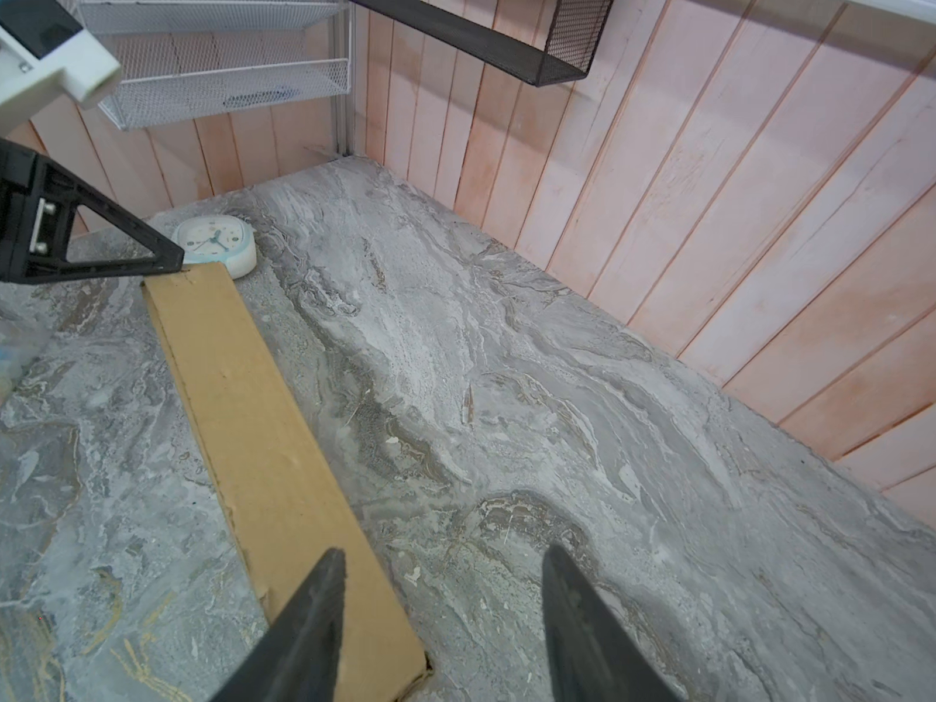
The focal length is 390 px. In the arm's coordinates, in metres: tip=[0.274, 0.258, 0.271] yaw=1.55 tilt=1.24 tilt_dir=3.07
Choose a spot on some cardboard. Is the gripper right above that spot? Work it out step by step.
Cardboard: pixel (288, 513)
Going straight down, the gripper lands at: (404, 645)
Gap right in the picture ≈ -0.057 m
Gap up in the picture ≈ 0.046 m
Picture right, in the arm's axes = (cos(yaw), sin(yaw)) = (cos(1.55), sin(1.55)) = (0.021, 1.000)
Picture up, in the arm's axes = (-sin(yaw), cos(yaw)) = (-1.000, 0.021)
Move = gap right * picture right + gap up * picture up = -0.057 * (0.021, 1.000) + 0.046 * (-1.000, 0.021) = (-0.047, -0.056) m
New position = tip + move = (0.274, 0.258) + (-0.047, -0.056) = (0.227, 0.202) m
Length of the move = sqrt((-0.047)^2 + (-0.056)^2) = 0.073 m
Lined up (within 0.02 m)? 0.073 >= 0.02, so no
